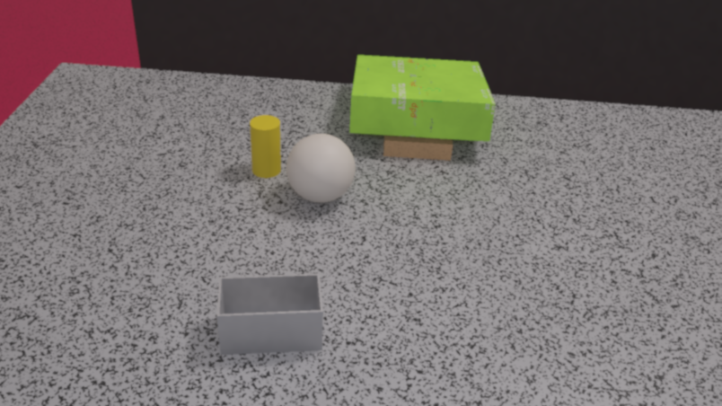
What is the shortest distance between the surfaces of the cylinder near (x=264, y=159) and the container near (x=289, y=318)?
About 0.196 m.
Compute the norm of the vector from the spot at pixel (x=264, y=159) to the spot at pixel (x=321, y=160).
About 0.086 m.
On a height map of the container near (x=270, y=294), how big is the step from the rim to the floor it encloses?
About 0.040 m.
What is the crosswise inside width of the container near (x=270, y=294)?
About 0.039 m.
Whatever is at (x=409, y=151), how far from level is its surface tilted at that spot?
About 90 deg.
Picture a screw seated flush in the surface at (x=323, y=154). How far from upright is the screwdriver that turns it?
About 35 deg.
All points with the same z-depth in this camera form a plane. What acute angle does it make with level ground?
About 54 deg.
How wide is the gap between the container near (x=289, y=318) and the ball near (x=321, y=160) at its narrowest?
About 0.129 m.
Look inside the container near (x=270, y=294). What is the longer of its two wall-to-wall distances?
About 0.074 m.
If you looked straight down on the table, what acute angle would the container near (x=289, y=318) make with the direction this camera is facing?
About 81 deg.
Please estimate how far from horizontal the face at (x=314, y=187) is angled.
About 89 deg.
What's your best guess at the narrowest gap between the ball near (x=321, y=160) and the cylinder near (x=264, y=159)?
About 0.024 m.
